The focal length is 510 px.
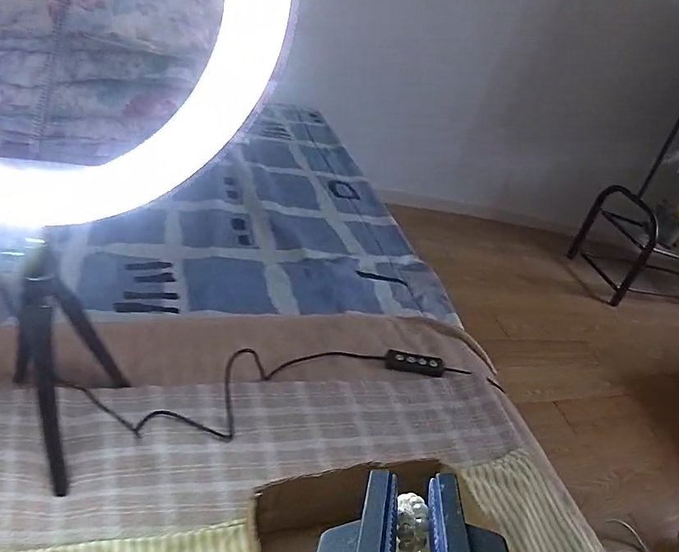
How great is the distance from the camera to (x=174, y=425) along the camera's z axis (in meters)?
0.430

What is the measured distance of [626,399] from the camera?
1199mm

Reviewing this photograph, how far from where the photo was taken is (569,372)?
48.86 inches

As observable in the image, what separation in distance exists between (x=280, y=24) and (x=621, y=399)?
1318mm

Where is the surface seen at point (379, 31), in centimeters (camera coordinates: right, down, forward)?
(9.9, -76.9, 145.5)

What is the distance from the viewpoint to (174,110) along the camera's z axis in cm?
27.0

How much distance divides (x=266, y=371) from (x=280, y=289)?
17.6 cm

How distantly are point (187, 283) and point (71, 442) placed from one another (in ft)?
0.947

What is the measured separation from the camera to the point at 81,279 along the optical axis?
59.7 cm

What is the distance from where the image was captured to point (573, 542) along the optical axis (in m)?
0.395

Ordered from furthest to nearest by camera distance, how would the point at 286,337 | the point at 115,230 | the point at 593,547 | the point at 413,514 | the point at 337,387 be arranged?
the point at 115,230 → the point at 286,337 → the point at 337,387 → the point at 593,547 → the point at 413,514

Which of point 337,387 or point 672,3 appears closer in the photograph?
point 337,387

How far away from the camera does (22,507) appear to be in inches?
12.54

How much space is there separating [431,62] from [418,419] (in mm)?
1368

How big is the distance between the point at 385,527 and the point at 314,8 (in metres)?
1.536

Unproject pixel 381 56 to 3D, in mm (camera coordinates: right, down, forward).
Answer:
(112, -705, 1510)

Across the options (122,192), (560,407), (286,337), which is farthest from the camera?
(560,407)

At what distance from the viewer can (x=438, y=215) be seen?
188.7 cm

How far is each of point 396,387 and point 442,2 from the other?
53.60 inches

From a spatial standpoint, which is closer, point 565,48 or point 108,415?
point 108,415

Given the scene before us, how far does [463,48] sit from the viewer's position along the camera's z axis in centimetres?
154.4

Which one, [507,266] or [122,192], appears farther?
[507,266]

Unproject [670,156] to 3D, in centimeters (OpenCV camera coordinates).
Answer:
(117.5, -48.8, 153.6)
